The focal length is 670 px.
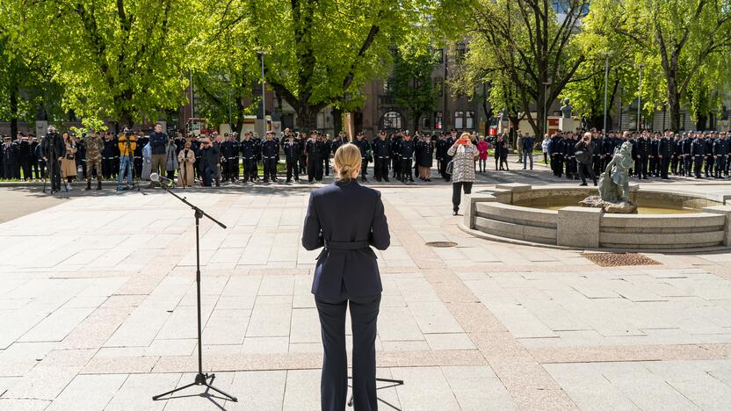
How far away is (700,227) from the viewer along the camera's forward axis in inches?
450

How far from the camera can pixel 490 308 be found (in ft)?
25.7

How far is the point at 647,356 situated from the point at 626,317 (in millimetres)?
1246

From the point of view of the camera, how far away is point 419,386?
18.2ft

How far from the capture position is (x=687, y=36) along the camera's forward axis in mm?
35406

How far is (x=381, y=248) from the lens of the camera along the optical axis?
460cm

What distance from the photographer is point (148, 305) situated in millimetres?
8094

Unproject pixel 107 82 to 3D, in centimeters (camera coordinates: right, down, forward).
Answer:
(-1005, -481, 2619)

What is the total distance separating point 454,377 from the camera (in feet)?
18.8

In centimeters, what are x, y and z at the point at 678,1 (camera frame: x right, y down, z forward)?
(1580, -1031, 3391)

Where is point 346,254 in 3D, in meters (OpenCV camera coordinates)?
(-0.13, 0.33, 4.55)

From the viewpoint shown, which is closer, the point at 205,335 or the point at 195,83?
the point at 205,335

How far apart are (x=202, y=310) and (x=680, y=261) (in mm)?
7310

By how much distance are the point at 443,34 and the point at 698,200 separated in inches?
745

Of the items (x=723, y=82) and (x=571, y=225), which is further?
(x=723, y=82)

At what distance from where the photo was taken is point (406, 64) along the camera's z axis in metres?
64.8

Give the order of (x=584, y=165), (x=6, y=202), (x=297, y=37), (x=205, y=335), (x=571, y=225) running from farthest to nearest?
(x=297, y=37), (x=584, y=165), (x=6, y=202), (x=571, y=225), (x=205, y=335)

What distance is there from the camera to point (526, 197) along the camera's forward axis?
15.4 m

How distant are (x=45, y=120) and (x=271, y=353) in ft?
158

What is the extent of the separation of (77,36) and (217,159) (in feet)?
27.0

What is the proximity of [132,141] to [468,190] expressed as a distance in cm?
1265

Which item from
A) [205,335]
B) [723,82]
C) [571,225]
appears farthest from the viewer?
[723,82]
